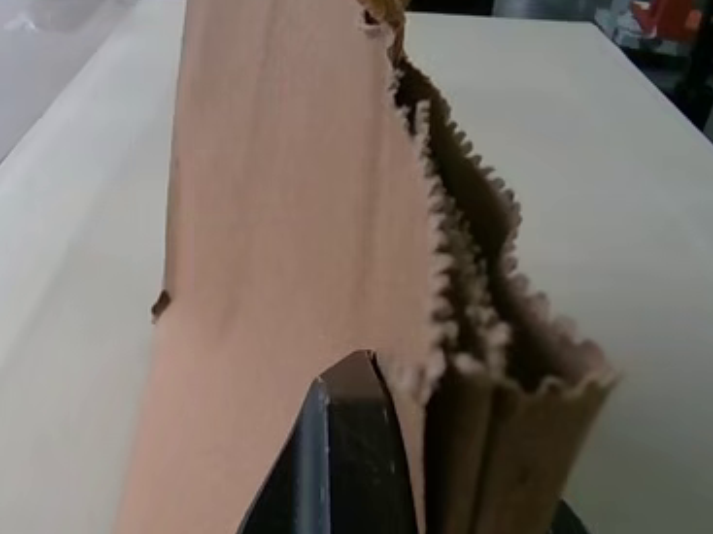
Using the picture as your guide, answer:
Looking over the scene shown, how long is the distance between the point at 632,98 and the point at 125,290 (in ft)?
1.179

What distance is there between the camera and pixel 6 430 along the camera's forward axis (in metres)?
0.210

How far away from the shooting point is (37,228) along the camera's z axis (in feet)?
1.002

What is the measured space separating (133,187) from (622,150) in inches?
10.07

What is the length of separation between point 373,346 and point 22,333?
193 mm

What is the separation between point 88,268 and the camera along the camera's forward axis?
0.282 meters

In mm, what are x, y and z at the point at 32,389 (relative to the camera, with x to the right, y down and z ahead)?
(-99, 37, 225)

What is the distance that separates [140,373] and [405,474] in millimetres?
181

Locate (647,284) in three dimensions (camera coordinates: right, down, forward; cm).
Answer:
(11.4, 0.7, 30.9)

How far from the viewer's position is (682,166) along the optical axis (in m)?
0.410

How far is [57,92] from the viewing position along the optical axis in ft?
1.427

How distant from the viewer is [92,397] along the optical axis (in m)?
0.224

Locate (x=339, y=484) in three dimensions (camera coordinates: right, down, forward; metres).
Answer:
(-0.002, 0.019, 0.066)

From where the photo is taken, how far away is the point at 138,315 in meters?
0.259

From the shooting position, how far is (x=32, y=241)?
296mm

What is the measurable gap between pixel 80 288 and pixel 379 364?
8.27 inches

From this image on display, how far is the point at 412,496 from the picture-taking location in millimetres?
68
